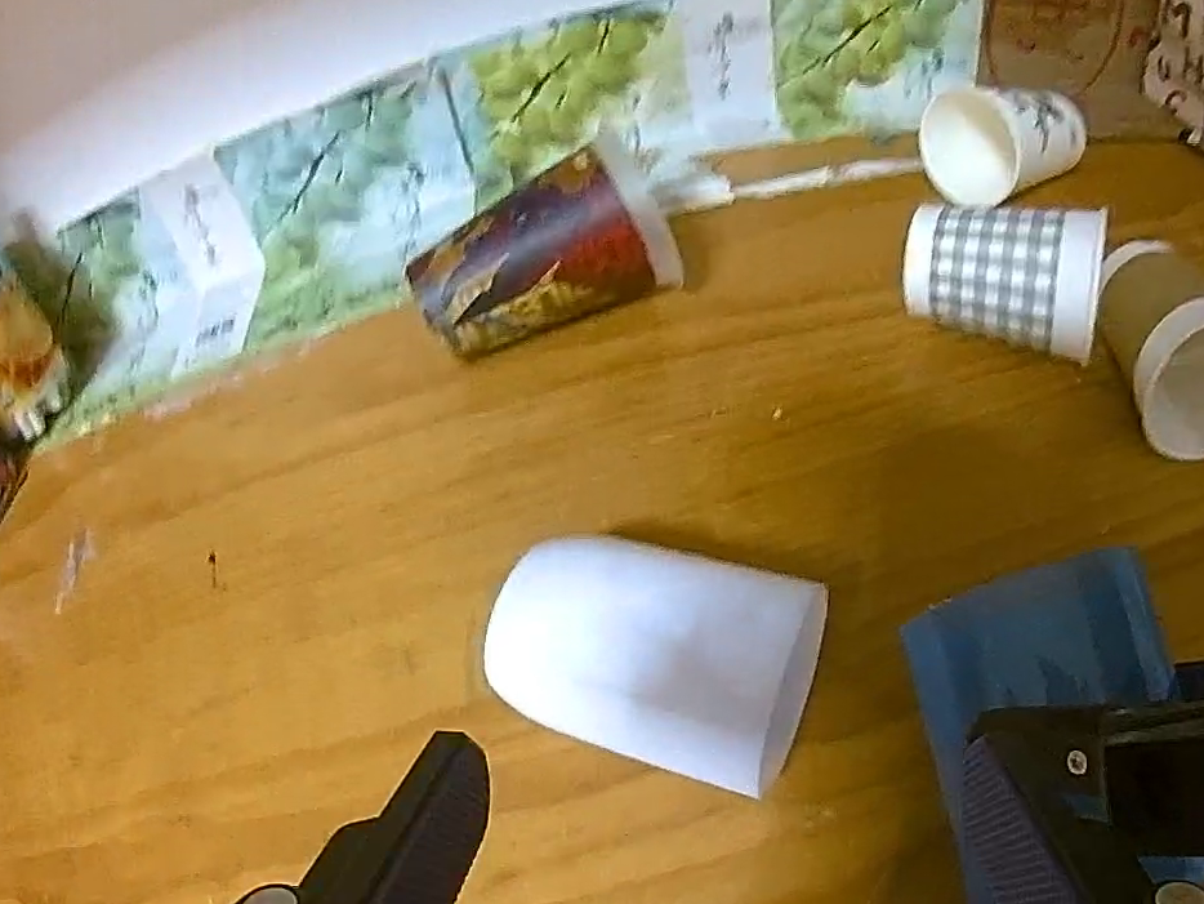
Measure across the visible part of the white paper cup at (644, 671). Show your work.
Actual size ≈ 5.9 cm
Endpoints: (624, 754), (675, 551)
Size in pixels = √((675 − 624)² + (754 − 551)²) = 209 px
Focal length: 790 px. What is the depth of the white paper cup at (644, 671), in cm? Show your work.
Depth = focal length × actual size / size in pixels = 790 × 5.9 / 209 = 22.3 cm
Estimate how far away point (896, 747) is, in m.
0.24
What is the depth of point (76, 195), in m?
0.35
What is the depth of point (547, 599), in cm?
22.0
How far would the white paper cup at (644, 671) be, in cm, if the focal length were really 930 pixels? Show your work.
Depth = focal length × actual size / size in pixels = 930 × 5.9 / 209 = 26.3 cm
